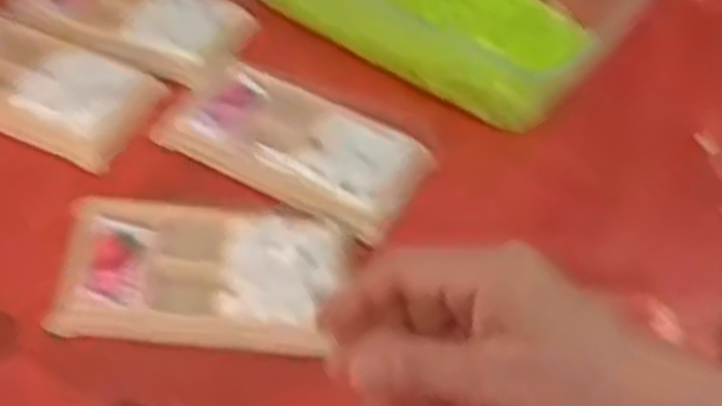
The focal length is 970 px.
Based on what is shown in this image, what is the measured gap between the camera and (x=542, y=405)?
0.329 metres

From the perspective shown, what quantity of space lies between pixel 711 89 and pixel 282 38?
0.271 metres

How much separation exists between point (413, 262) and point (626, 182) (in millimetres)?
254

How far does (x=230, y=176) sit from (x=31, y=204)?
10.6 centimetres

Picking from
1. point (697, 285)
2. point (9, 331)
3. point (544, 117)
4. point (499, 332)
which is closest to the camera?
point (499, 332)

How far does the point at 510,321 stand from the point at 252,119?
24.9 cm

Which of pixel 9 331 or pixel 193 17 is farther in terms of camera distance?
pixel 193 17

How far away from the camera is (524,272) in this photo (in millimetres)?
345

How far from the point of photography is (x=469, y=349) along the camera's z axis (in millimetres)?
341

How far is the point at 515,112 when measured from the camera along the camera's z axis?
1.893 ft

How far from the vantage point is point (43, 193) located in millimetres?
495

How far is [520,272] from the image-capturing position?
34.6 cm

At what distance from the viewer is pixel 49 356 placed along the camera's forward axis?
42.9 centimetres

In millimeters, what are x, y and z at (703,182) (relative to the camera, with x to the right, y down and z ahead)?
(197, -12, 584)

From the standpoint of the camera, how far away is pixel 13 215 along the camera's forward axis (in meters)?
0.483

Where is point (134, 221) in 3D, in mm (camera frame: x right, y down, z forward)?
(-113, 9, 477)

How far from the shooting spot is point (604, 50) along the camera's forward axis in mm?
632

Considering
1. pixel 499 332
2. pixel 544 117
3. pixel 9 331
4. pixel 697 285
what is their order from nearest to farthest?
pixel 499 332 < pixel 9 331 < pixel 697 285 < pixel 544 117

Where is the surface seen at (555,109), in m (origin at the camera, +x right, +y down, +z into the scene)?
(0.115, -0.056, 0.591)

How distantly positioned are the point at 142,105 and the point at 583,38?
0.930ft

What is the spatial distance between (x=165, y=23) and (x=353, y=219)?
18.2 cm

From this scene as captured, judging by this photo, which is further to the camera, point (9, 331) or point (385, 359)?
point (9, 331)

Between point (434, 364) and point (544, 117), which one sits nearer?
point (434, 364)
